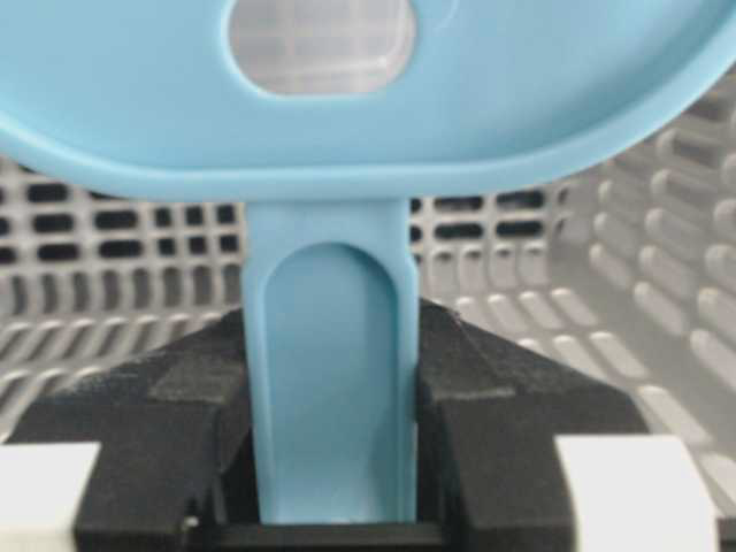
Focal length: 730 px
Operator: From the camera, how far is the point at (696, 122)?
[A] 2.3 inches
[B] 10.8 inches
[C] 23.6 inches
[D] 4.9 inches
Robot: B
Operator: Is the camera more than 6.3 inches away from the point at (61, 205)?
[A] No
[B] Yes
Robot: B
Operator: Are the camera and the point at (139, 247) separated by more than 9 inches?
[A] No
[B] Yes
Robot: B
Operator: quick q: the point at (600, 183) under 17 inches from the cam?
[A] No
[B] Yes
Robot: B
Operator: How far away does the point at (658, 266) sit from the point where this was shot?
[A] 5.3 inches
[B] 11.4 inches
[C] 7.8 inches
Robot: B
Operator: Checking: how far is the point at (483, 303) from my camera right now?
[A] 40.7 inches
[B] 23.3 inches
[C] 13.4 inches
Robot: C
Operator: What's the camera's distance to the point at (650, 186)?
[A] 17.9 inches
[B] 27.2 inches
[C] 7.7 inches
[D] 11.8 inches
Robot: D
Operator: Estimate the true distance between the point at (139, 247) and the point at (61, 205).
[A] 2.9 inches
[B] 1.5 inches
Robot: B
